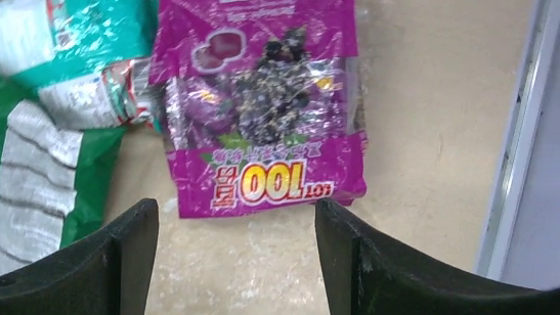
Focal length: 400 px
> The teal packet at column 74, row 42: left or right of the hand?
left
> Is the target, the purple candy pack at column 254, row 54, left or right of where the fingers are?
right
> if the hand moves 40 mm straight ahead, does it still fall short of the green bag at column 5, row 188
Reply YES or NO.
YES
> If we only count the gripper's forward direction, how far is the teal packet at column 74, row 42 from the fingertips? (in millimetres) Digits only.
170
